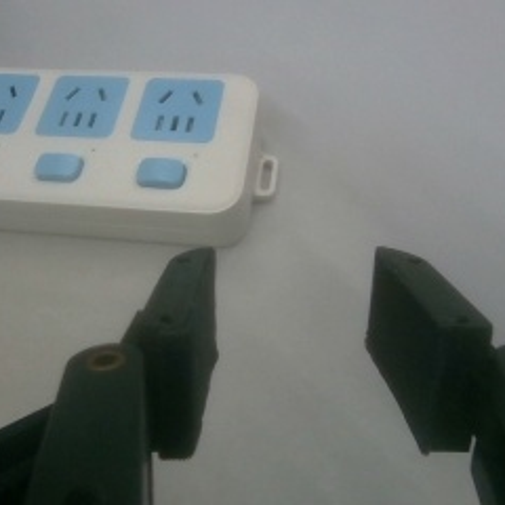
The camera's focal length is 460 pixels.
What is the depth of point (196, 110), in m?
0.186
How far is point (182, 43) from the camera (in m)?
0.247
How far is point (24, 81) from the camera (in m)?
0.202
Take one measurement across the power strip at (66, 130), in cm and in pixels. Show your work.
Real span: about 7.2 cm
Endpoints: (61, 233), (69, 71)
Span in pixels = sqrt((69 - 61)^2 + (233 - 71)^2) = 162 px
